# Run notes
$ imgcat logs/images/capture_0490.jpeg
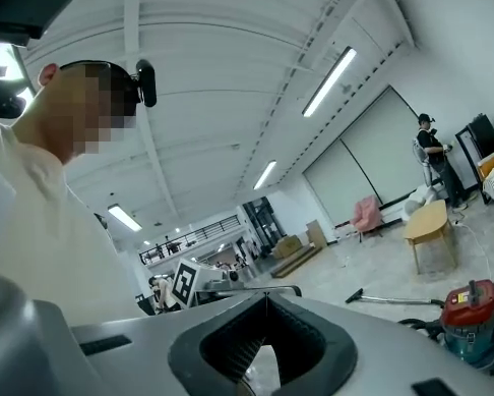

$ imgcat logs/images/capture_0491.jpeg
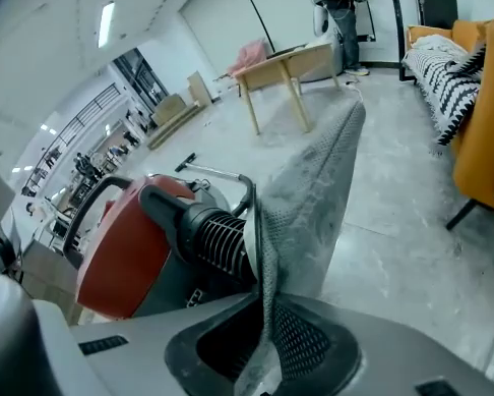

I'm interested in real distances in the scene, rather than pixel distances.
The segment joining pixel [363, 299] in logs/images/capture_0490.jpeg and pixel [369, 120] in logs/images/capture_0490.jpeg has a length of 3.69 m.
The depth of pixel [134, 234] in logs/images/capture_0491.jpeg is 0.13 m.
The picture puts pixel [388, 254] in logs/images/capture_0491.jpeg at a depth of 0.31 m.
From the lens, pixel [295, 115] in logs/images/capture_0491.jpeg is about 1.15 m away.
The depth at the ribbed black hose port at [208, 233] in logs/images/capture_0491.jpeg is 0.12 m.
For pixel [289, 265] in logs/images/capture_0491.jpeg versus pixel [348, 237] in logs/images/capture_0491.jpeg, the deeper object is pixel [348, 237] in logs/images/capture_0491.jpeg.
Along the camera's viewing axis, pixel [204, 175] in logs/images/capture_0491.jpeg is 1.15 m out.
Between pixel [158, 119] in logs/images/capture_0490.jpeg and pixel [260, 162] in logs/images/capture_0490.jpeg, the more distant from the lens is pixel [260, 162] in logs/images/capture_0490.jpeg.
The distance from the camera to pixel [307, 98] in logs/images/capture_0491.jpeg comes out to 1.33 m.
